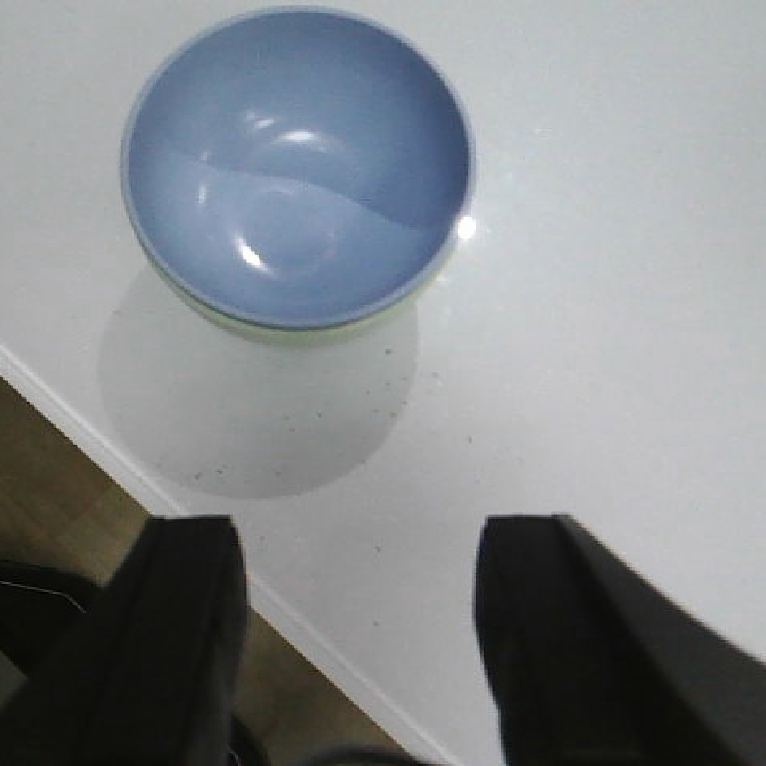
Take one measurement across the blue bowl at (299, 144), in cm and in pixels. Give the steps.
Real span ≈ 13.4 cm
Edge pixels: (122, 169), (469, 169)
Span in pixels = 469 - 122 = 347 px
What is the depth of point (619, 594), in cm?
8.9
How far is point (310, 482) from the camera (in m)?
0.331
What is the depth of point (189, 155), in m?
0.334
